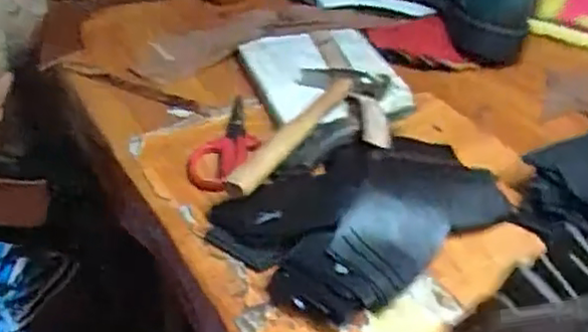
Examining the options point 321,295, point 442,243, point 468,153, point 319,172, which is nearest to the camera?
point 321,295

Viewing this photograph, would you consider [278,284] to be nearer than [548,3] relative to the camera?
Yes

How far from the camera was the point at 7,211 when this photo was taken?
86.0 centimetres

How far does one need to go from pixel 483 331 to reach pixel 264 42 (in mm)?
576

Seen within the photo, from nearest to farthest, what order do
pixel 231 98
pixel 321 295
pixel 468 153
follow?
pixel 321 295 → pixel 468 153 → pixel 231 98

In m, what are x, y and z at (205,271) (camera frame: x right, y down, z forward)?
(-0.075, 0.088, 0.568)

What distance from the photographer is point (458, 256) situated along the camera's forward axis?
574mm

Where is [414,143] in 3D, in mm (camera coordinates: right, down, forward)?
(121, -21, 720)

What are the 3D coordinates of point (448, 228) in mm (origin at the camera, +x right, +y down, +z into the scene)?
(130, 54, 596)

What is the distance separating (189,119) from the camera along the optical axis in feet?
2.550

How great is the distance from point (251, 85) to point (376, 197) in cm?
31.7

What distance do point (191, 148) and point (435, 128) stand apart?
0.256 metres

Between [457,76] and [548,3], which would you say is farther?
[548,3]

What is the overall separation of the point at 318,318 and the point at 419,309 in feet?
0.261

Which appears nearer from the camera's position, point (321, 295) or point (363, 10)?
point (321, 295)

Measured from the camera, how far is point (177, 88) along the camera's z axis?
2.701 ft

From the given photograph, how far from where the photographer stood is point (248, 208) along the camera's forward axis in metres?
0.619

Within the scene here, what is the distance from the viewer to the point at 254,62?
862 millimetres

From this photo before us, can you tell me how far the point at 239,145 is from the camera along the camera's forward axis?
71.2 centimetres

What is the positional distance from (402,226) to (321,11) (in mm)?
525

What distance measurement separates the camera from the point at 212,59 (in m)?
0.900

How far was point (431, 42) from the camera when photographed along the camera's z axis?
0.910m

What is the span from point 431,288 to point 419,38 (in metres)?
0.458
